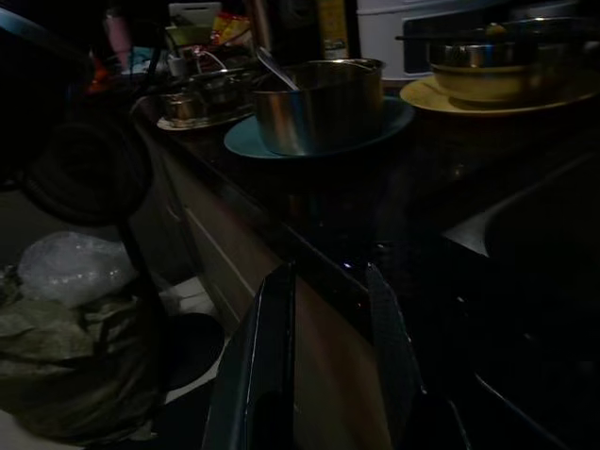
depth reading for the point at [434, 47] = 435 mm
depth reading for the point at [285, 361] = 73 mm
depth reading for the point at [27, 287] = 1033 mm
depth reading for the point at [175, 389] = 1119 mm
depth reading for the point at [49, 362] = 927 mm
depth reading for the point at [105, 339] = 986 mm
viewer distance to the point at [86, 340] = 953 mm
